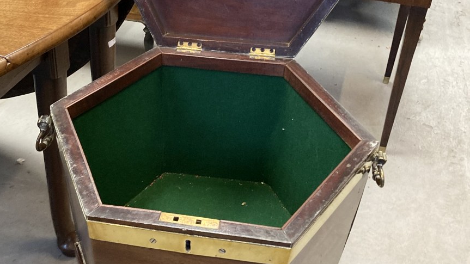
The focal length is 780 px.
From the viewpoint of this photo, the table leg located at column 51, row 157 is 1.78m away.
